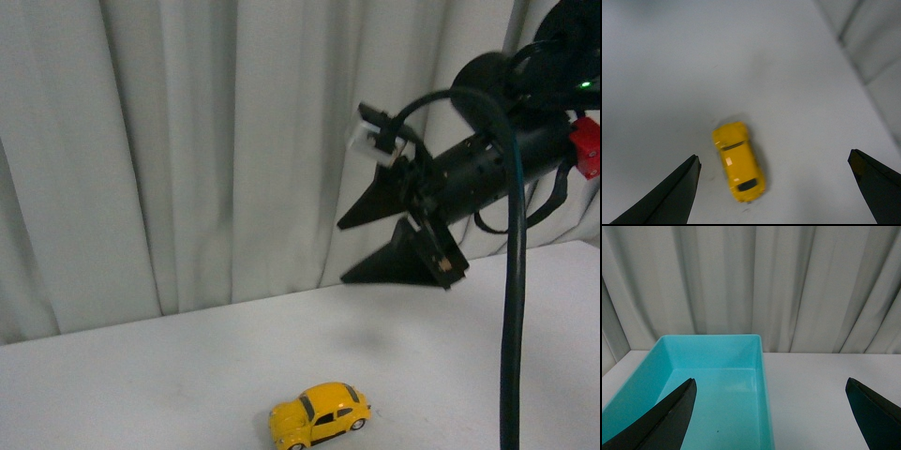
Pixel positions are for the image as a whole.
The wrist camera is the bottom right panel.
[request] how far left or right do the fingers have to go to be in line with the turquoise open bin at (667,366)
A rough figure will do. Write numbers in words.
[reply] twenty-two centimetres to the left
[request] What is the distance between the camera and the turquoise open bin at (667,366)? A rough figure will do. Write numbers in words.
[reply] forty-seven centimetres
